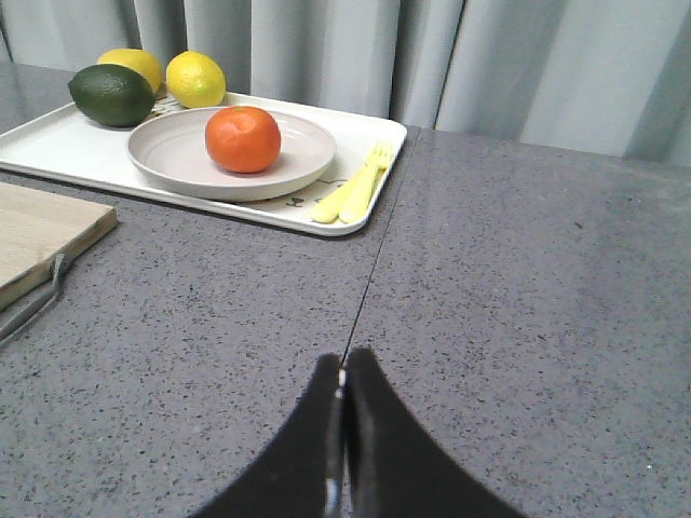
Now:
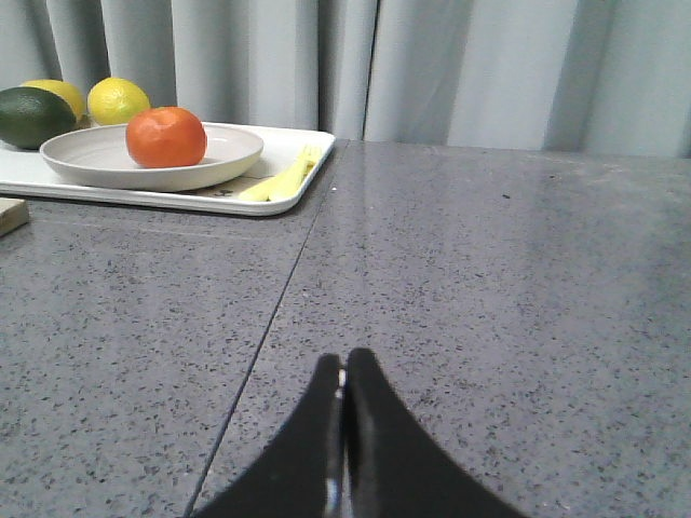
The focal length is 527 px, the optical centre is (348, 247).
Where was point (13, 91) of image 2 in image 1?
[99, 68]
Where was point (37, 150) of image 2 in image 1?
[119, 130]
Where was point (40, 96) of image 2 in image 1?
[123, 76]
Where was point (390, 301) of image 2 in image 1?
[450, 363]
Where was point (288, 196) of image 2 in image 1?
[358, 219]
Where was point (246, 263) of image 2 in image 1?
[315, 300]
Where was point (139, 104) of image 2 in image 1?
[216, 83]
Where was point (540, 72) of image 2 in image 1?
[634, 76]
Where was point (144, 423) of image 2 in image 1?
hidden
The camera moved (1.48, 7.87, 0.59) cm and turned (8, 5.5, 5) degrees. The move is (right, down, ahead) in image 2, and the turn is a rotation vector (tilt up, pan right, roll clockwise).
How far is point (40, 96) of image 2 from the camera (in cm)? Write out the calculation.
Same point in image 1: (123, 76)
Lens distortion: small
Corrected for the turn = (123, 76) rotated by (-8, -5.5, -5) degrees = (58, 171)
Disparity in y = 171 − 96 = 75 px
Pixels from centre = 171 − 247 = -76 px
Depth = (focal length × move down − pixels from centre × move ahead) ÷ disparity = (527 × 7.87 − (-76) × 0.59) ÷ 75 = (4147.49 − (-44.84)) ÷ 75 = 4192.33 ÷ 75 = 55.9 cm
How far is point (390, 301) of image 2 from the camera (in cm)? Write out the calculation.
Same point in image 1: (450, 363)
Lens distortion: small
Corrected for the turn = (450, 363) rotated by (-8, -5.5, -5) degrees = (415, 433)
Disparity in y = 433 − 301 = 132 px
Pixels from centre = 433 − 247 = 186 px
Depth = (focal length × move down − pixels from centre × move ahead) ÷ disparity = (527 × 7.87 − 186 × 0.59) ÷ 132 = (4147.49 − 109.74) ÷ 132 = 4037.75 ÷ 132 = 30.6 cm
